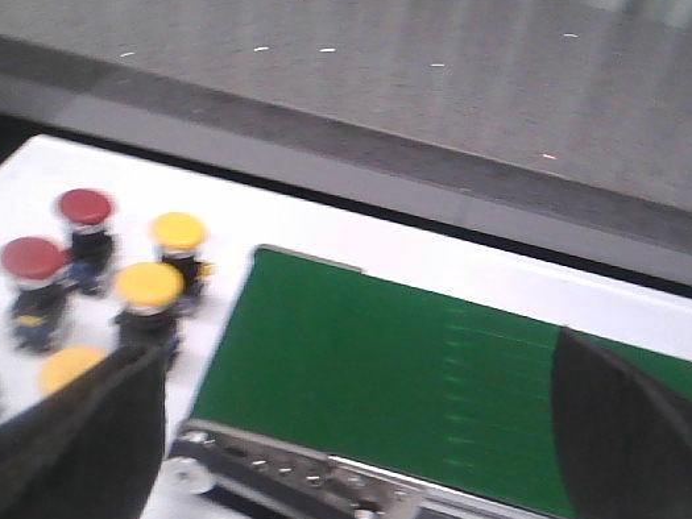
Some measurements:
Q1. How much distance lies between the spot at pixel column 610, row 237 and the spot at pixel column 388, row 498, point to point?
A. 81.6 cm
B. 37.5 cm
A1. B

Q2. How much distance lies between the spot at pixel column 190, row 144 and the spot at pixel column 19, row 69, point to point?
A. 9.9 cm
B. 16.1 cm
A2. B

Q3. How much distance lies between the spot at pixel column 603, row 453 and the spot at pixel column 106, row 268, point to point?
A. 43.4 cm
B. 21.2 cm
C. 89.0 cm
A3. A

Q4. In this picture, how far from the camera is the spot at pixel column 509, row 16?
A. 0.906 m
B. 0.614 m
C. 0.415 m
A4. A

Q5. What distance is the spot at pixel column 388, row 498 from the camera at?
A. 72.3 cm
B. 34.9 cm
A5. B

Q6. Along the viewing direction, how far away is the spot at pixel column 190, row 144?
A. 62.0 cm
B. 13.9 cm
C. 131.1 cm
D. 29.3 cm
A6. A

